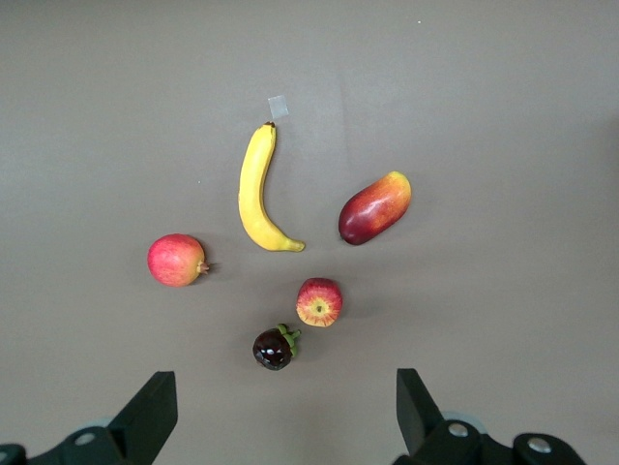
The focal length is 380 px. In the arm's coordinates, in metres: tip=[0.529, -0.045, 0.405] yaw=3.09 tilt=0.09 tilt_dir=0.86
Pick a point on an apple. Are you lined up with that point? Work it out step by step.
Apple: at (319, 299)
Where the gripper would land: (321, 233)
Error right in the picture ≈ -0.002 m
Error up in the picture ≈ -0.083 m
Picture right, in the arm's axes = (cos(yaw), sin(yaw)) = (cos(3.09), sin(3.09)) = (-0.999, 0.052)
Picture up, in the arm's axes = (-sin(yaw), cos(yaw)) = (-0.052, -0.999)
Move = error right × picture right + error up × picture up = -0.002 × (-0.999, 0.052) + (-0.083) × (-0.052, -0.999) = (0.006, 0.083) m
Target = tip + move = (0.529, -0.045) + (0.006, 0.083) = (0.535, 0.038) m
Distance to move = √(0.006² + 0.083²) = 0.083 m
Lined up (within 0.02 m)? 0.083 ≥ 0.02, so no
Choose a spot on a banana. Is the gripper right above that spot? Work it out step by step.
Banana: at (258, 227)
Where the gripper would land: (321, 233)
Error right in the picture ≈ -0.088 m
Error up in the picture ≈ 0.016 m
Picture right, in the arm's axes = (cos(yaw), sin(yaw)) = (cos(3.09), sin(3.09)) = (-0.999, 0.052)
Picture up, in the arm's axes = (-sin(yaw), cos(yaw)) = (-0.052, -0.999)
Move = error right × picture right + error up × picture up = -0.088 × (-0.999, 0.052) + 0.016 × (-0.052, -0.999) = (0.087, -0.021) m
Target = tip + move = (0.529, -0.045) + (0.087, -0.021) = (0.616, -0.066) m
Distance to move = √(0.087² + (-0.021)²) = 0.089 m
Lined up (within 0.02 m)? 0.089 ≥ 0.02, so no
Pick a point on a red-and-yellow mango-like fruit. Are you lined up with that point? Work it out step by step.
Red-and-yellow mango-like fruit: at (381, 203)
Where the gripper would land: (321, 233)
Error right in the picture ≈ 0.084 m
Error up in the picture ≈ 0.047 m
Picture right, in the arm's axes = (cos(yaw), sin(yaw)) = (cos(3.09), sin(3.09)) = (-0.999, 0.052)
Picture up, in the arm's axes = (-sin(yaw), cos(yaw)) = (-0.052, -0.999)
Move = error right × picture right + error up × picture up = 0.084 × (-0.999, 0.052) + 0.047 × (-0.052, -0.999) = (-0.086, -0.043) m
Target = tip + move = (0.529, -0.045) + (-0.086, -0.043) = (0.443, -0.088) m
Distance to move = √((-0.086)² + (-0.043)²) = 0.096 m
Lined up (within 0.02 m)? 0.096 ≥ 0.02, so no
